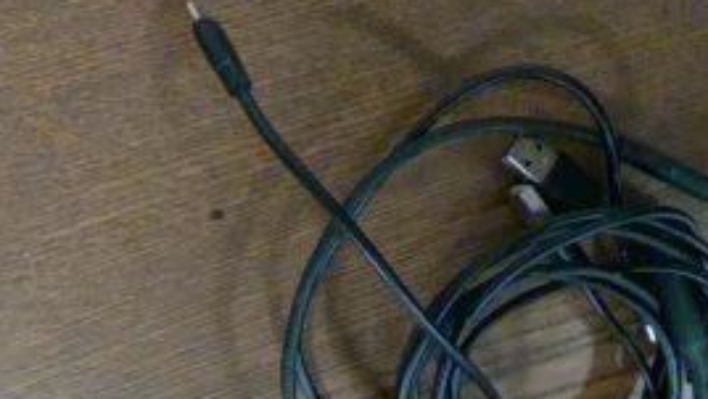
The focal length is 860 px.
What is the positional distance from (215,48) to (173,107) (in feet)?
0.063

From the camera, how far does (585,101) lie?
0.794 feet

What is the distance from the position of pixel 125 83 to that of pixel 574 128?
0.123 metres

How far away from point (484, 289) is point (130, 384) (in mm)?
105

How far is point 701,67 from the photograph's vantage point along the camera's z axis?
246mm

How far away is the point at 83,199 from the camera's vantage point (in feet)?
0.783

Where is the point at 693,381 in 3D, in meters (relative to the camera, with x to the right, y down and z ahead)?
(0.100, 0.053, 0.241)

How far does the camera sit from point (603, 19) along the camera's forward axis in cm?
24.2

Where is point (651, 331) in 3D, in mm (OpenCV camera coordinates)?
(90, 40, 252)

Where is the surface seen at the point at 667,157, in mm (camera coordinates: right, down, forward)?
(91, -12, 245)

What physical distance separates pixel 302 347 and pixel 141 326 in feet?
0.150

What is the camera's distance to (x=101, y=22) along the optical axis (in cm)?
23.3

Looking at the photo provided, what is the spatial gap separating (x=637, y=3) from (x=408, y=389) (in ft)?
0.416

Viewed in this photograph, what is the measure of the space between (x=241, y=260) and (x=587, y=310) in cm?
10.4

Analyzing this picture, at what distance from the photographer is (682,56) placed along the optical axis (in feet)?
0.806

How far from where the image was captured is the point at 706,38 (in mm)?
245

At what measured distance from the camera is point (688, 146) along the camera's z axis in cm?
25.0

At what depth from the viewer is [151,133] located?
0.780 ft
